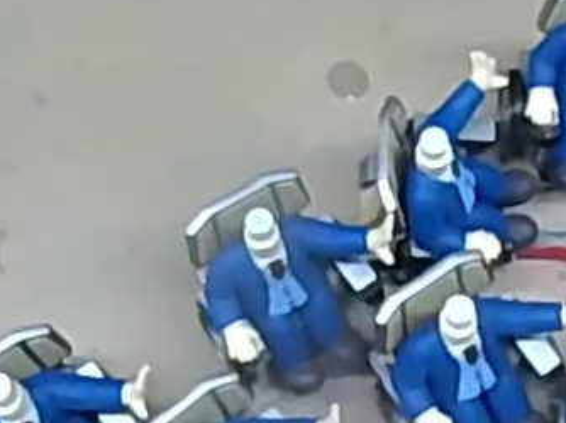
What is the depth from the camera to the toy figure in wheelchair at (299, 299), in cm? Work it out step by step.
Opposite edges: (292, 171), (292, 393)
True size across the line of sight: about 6.0 cm
Apparent size = 393 - 171 = 222 px
Focal length: about 1230 px
Depth = focal length * true size / apparent size = 1230 * 6.0 / 222 = 33.2 cm
